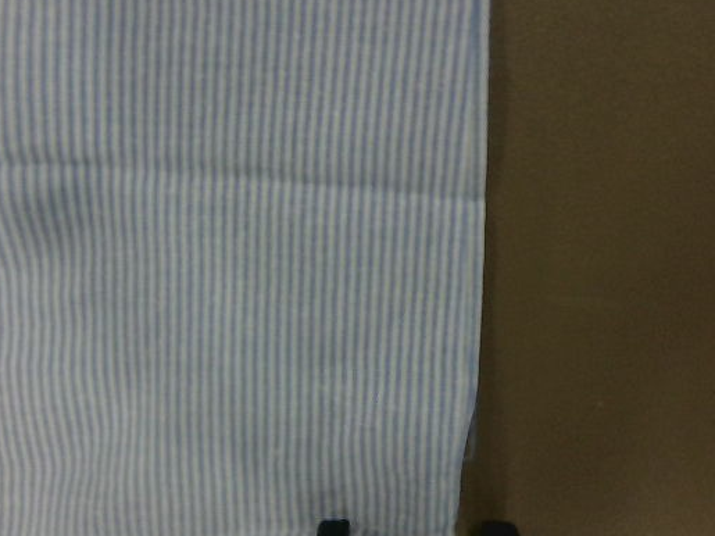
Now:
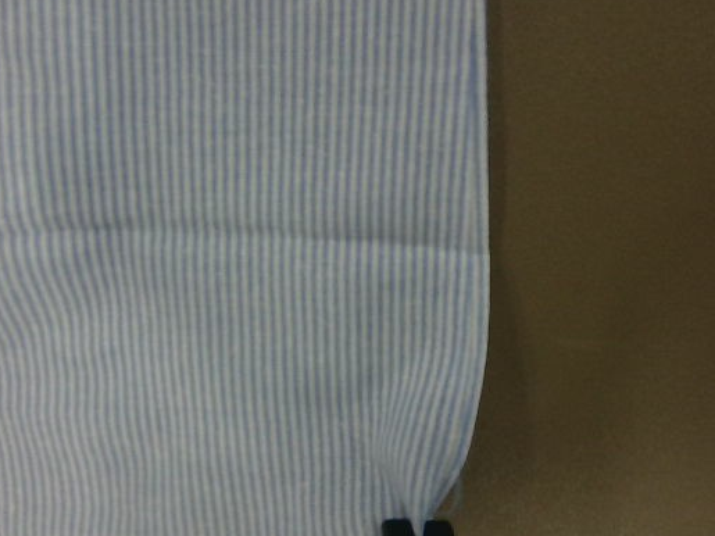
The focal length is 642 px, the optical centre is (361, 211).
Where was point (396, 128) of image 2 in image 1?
[394, 67]
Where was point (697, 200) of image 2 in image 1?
[700, 153]
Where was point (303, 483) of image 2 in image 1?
[281, 448]
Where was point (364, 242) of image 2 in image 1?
[356, 187]
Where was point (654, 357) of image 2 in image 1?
[654, 319]
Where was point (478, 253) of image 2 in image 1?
[474, 199]
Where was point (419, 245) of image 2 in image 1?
[414, 191]
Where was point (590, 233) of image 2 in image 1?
[591, 185]
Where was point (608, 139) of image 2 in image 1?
[611, 86]
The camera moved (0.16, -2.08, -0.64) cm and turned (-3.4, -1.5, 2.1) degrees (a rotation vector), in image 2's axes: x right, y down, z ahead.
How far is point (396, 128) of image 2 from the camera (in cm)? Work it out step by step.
Same point in image 1: (394, 67)
Lens distortion: small
Without the rotation = (394, 67) rotated by (3.4, 1.5, -2.1) degrees = (405, 25)
Parallax in y = 25 - 128 = -103 px
Pixels from centre = 25 - 211 = -186 px
Depth = (focal length * move down - pixels from centre * move ahead) / parallax = (642 * (-2.08) - (-186) * (-0.64)) / (-103) = (-1335.36 - 119.04) / (-103) = -1454.4 / (-103) = 14.1 cm
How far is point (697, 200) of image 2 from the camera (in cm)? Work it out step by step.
Same point in image 1: (700, 153)
Lens distortion: small
Without the rotation = (700, 153) rotated by (3.4, 1.5, -2.1) degrees = (721, 100)
Parallax in y = 100 - 200 = -100 px
Pixels from centre = 100 - 211 = -111 px
Depth = (focal length * move down - pixels from centre * move ahead) / parallax = (642 * (-2.08) - (-111) * (-0.64)) / (-100) = (-1335.36 - 71.04) / (-100) = -1406.4 / (-100) = 14.1 cm
